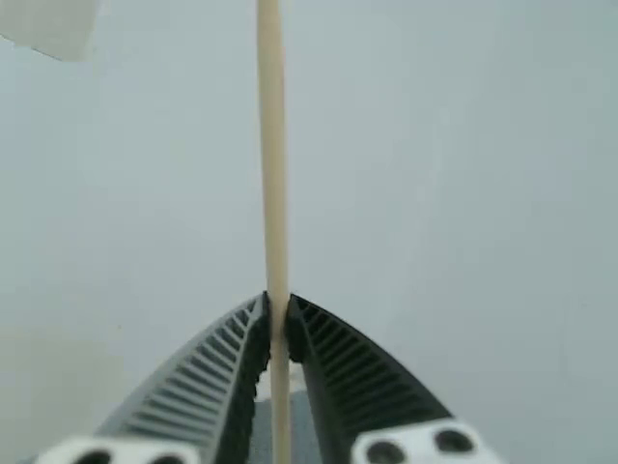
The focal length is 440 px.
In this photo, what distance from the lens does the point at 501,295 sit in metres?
0.46

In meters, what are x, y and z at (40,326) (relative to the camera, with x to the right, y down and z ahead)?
(-0.204, 0.076, 0.344)

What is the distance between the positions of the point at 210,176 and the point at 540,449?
0.44 meters

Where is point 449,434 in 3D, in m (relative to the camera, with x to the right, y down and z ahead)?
(0.025, 0.035, 0.075)

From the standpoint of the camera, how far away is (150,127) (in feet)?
1.12

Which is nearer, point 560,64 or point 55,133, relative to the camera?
point 55,133

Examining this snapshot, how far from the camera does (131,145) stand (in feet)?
1.12

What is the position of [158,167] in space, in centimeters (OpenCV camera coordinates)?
(-11.7, -5.0, 36.2)

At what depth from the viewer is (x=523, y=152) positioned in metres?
0.44

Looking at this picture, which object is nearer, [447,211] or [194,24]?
[194,24]

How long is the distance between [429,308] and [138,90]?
0.36 m

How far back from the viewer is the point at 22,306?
33.7cm

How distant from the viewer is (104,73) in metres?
0.30

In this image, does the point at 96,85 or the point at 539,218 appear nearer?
the point at 96,85

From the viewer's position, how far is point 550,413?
0.46m

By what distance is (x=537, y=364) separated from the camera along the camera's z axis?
45.6 centimetres

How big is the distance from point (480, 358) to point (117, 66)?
17.15 inches

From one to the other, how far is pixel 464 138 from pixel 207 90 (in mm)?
258

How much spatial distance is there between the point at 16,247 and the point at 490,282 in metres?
0.43

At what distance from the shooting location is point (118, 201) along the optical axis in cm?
35.5

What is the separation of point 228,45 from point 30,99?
0.15 meters
